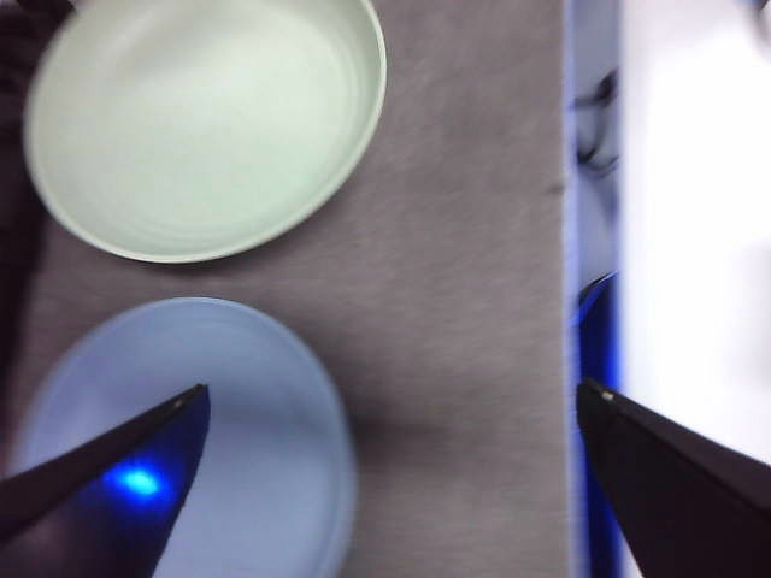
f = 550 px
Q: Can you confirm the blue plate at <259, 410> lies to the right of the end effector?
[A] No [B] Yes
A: [A] No
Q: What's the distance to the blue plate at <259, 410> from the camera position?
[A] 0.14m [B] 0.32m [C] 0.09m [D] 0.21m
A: [B] 0.32m
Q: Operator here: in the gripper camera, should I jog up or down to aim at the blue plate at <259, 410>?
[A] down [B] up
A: [A] down
